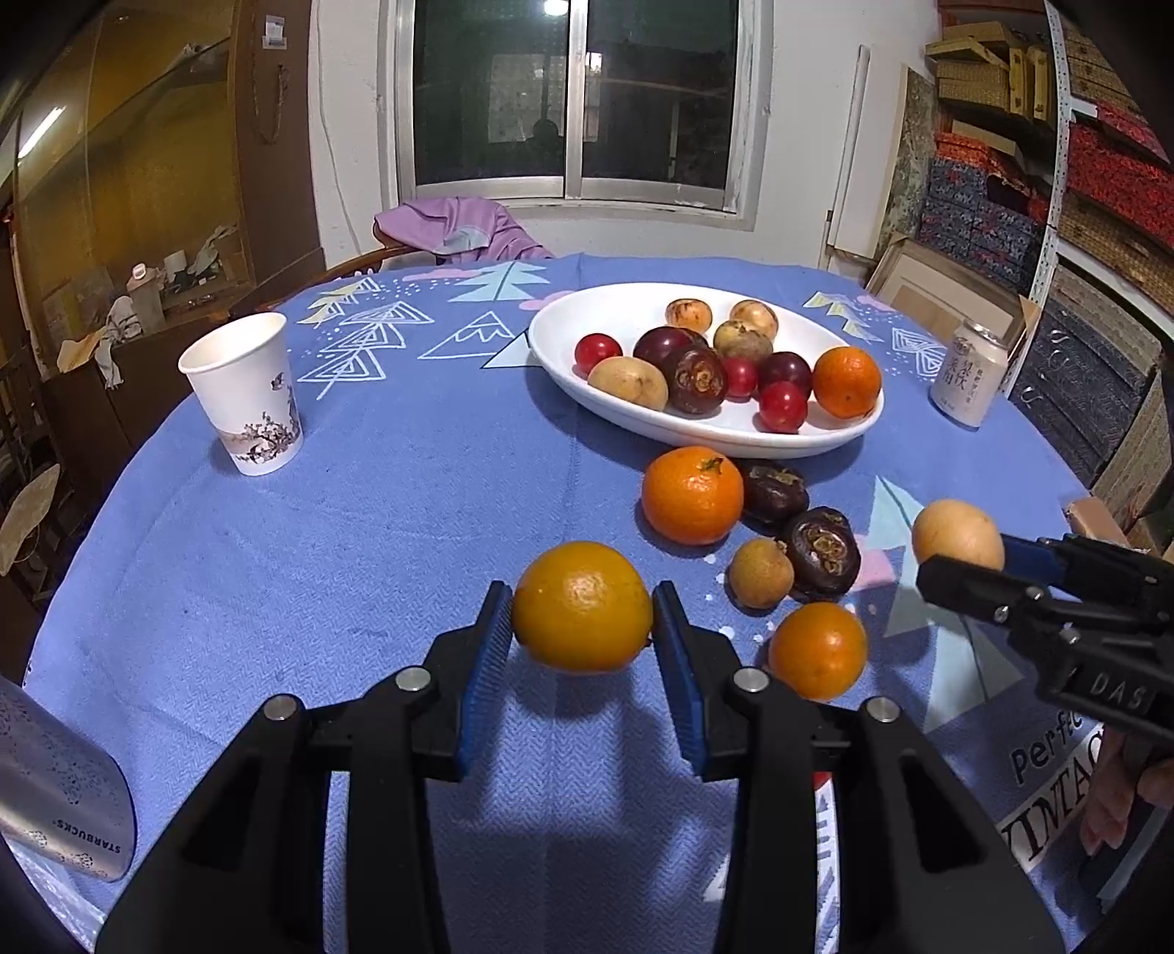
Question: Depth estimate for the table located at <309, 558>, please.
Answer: About 18.7 centimeters.

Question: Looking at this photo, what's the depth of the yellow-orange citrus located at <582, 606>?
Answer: About 10.5 centimeters.

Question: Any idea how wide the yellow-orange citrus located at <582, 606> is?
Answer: About 3.5 centimeters.

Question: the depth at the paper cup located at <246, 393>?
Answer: About 19.5 centimeters.

